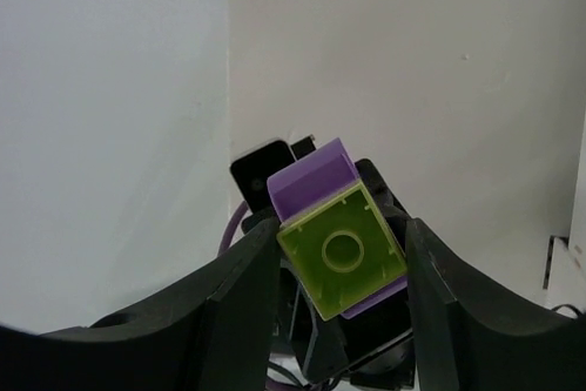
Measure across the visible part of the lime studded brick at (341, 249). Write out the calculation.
True size ≈ 3.1 cm
Endpoints: (317, 206), (368, 295)
Size in pixels = sqrt((368 - 317)^2 + (295 - 206)^2) = 103 px
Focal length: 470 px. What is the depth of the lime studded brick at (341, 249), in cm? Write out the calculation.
Depth = focal length * true size / size in pixels = 470 * 3.1 / 103 = 14.1 cm
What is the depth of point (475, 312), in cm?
7.3
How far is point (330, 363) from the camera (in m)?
0.214
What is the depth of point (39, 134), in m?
0.861
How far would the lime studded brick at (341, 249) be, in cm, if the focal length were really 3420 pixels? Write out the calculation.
Depth = focal length * true size / size in pixels = 3420 * 3.1 / 103 = 102.9 cm
